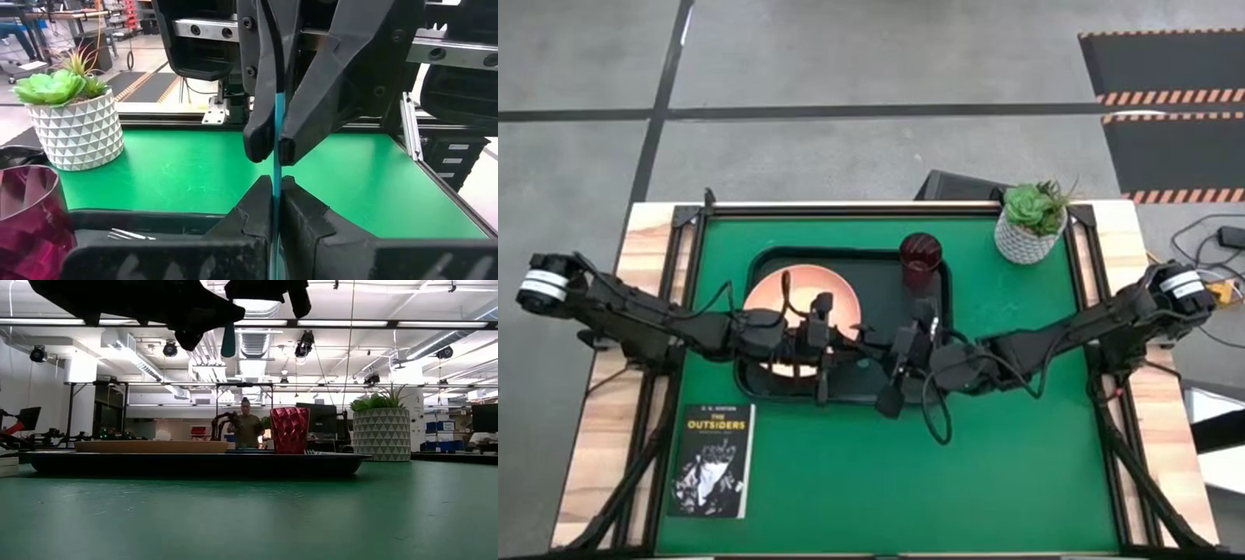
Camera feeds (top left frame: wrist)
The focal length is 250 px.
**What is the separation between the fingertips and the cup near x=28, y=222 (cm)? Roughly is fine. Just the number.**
28

